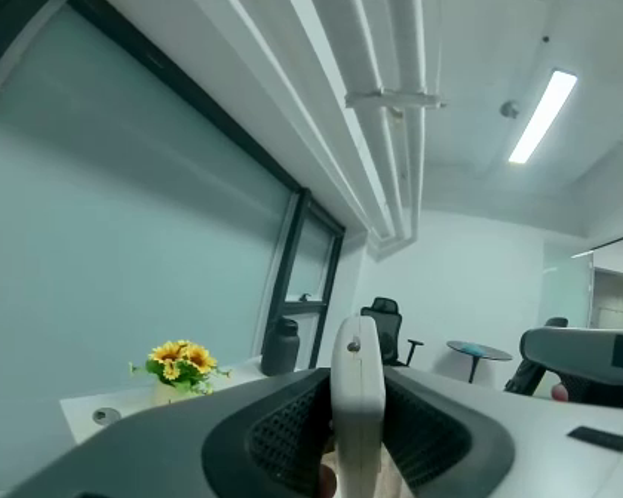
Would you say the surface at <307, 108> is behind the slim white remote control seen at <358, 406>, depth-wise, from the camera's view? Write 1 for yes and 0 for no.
1
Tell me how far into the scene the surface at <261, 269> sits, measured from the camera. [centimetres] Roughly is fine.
149 centimetres
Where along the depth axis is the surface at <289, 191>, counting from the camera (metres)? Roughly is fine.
1.63 metres
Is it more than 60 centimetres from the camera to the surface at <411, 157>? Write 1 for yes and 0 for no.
1
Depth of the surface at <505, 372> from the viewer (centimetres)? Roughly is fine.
206 centimetres
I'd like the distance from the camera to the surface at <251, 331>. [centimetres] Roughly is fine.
146 centimetres
